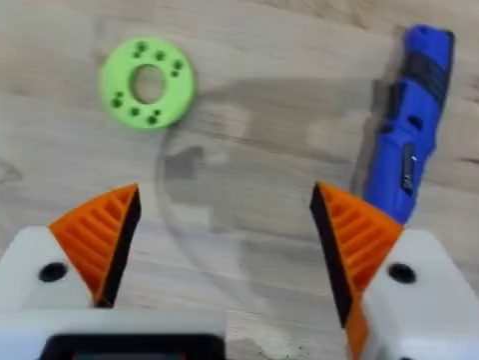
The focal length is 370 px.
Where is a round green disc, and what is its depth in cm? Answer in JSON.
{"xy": [144, 51], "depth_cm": 34.8}
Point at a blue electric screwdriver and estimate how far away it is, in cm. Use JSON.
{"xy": [405, 145], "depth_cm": 33.9}
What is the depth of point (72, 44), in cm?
36.3
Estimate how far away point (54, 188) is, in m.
0.386
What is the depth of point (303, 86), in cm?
37.1
